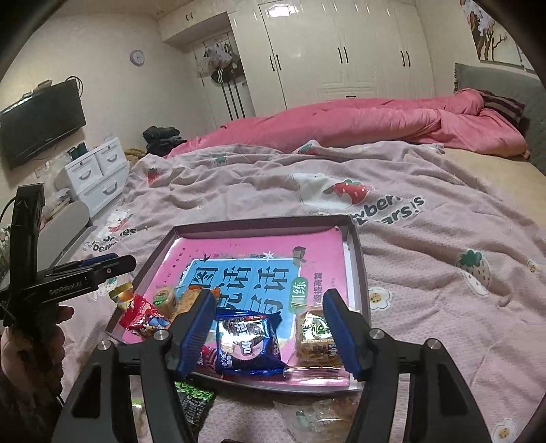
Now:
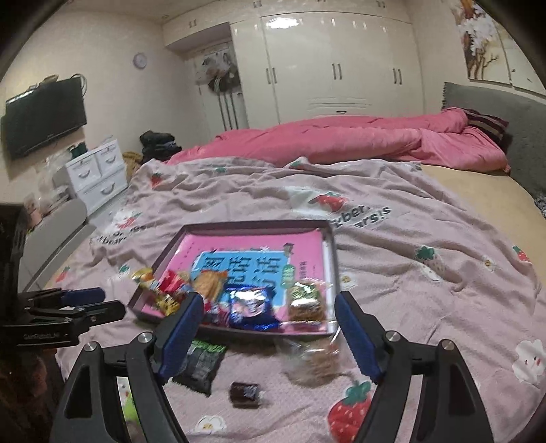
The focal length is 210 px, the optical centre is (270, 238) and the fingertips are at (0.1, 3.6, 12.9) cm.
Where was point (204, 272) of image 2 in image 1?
[192, 288]
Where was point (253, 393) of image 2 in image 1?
out of view
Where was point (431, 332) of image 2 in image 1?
[479, 368]
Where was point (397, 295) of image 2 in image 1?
[440, 319]
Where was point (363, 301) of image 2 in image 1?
[400, 330]
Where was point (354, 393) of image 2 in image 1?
out of view
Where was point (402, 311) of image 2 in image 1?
[448, 341]
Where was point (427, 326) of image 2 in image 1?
[476, 361]
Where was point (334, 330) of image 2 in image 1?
[357, 386]
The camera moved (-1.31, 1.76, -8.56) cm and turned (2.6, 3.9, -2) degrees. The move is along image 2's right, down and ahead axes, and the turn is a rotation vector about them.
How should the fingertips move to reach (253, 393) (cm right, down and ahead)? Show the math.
In image 1: out of view, so can't triangulate
Estimated depth: about 16.6 cm
Right of the camera: about -1.7 cm
Down from the camera: about 15.3 cm
From the fingertips = (right, down, depth) - fingertips = (-1.7, 15.3, 16.6) - (0.1, 3.6, 12.9) = (-1.8, 11.7, 3.7) cm
Is that point where the fingertips would close? no
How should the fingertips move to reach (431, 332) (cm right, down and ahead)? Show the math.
In image 1: (479, 368)
Lens distortion: too large to triangulate
Estimated depth: about 18.1 cm
Right of the camera: about 19.7 cm
Down from the camera: about 11.5 cm
From the fingertips = (right, down, depth) - fingertips = (19.7, 11.5, 18.1) - (0.1, 3.6, 12.9) = (19.6, 7.9, 5.2) cm
Is that point where the fingertips would close? no
